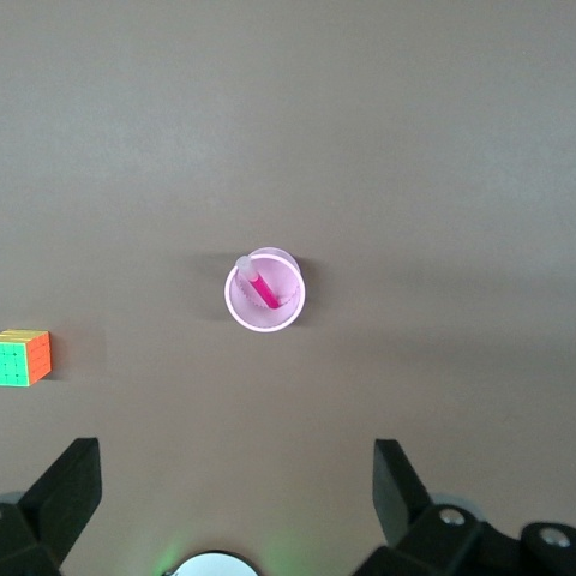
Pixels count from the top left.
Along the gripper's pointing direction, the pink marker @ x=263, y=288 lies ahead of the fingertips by 0.41 metres.
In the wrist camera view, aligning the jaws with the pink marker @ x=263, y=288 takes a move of 0.01 metres to the right and 0.03 metres up.
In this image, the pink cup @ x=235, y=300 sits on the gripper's left.
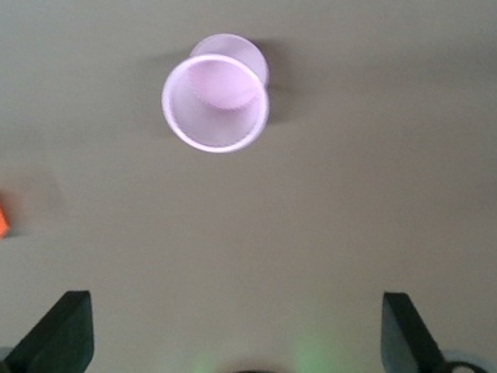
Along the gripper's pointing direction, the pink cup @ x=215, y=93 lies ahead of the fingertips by 0.35 metres.
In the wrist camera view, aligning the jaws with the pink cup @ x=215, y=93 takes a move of 0.04 metres to the left and 0.08 metres up.
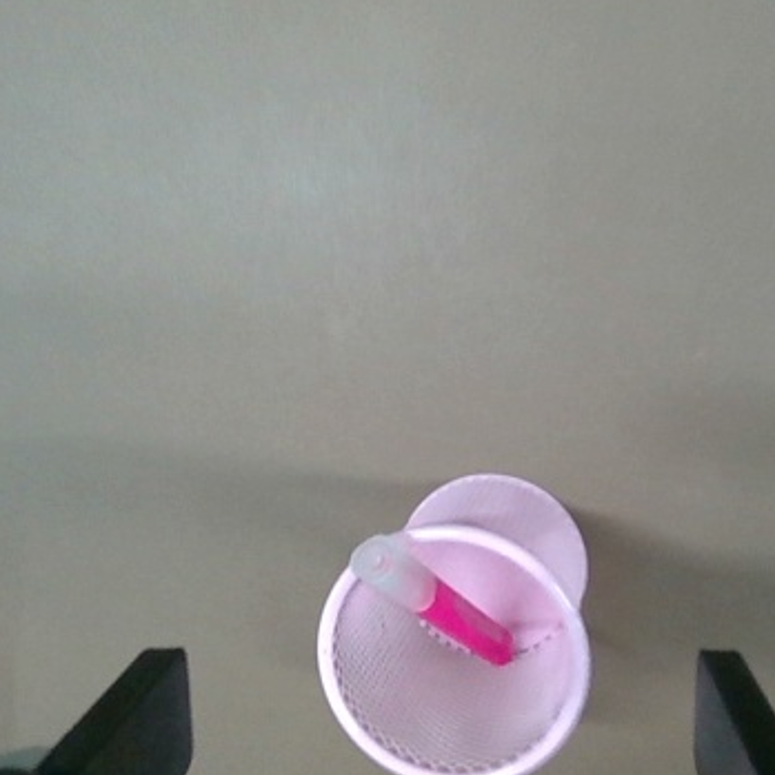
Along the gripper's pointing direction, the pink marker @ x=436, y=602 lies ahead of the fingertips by 0.15 metres.
